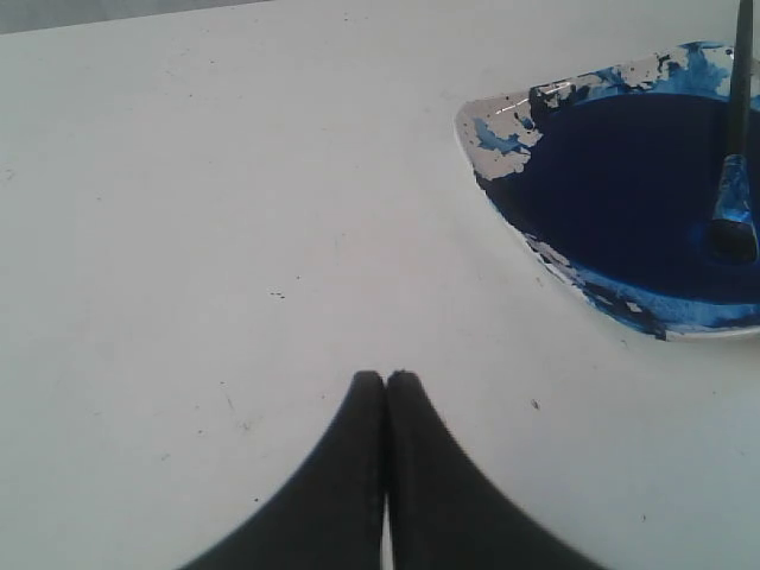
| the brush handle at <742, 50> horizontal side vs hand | right |
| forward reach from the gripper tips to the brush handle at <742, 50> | 339 millimetres |
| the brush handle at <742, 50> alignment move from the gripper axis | 254 millimetres to the right, then 64 millimetres up |
